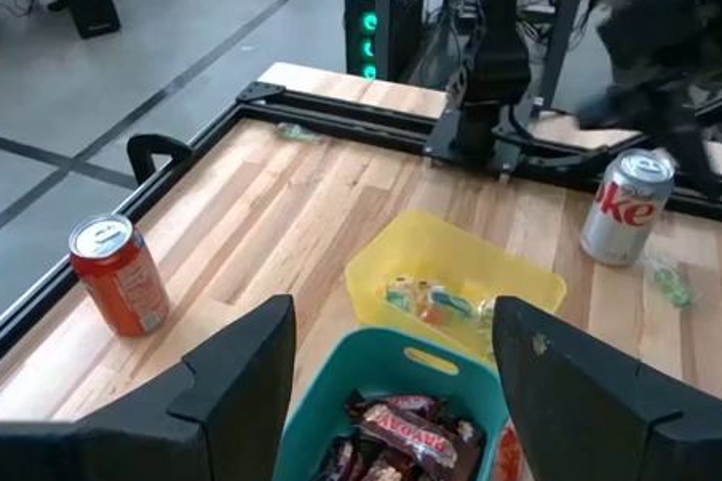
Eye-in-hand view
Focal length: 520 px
Which way should I push the silver can at pixel (x=634, y=189) to get it farther from the red can at pixel (x=111, y=254): left or right, from the camera's view?
[A] left [B] right
[B]
Packing a shelf left to right in the order shown in the photo, does the silver can at pixel (x=634, y=189) go in after or before the red can at pixel (x=111, y=254)?
[A] before [B] after
[B]
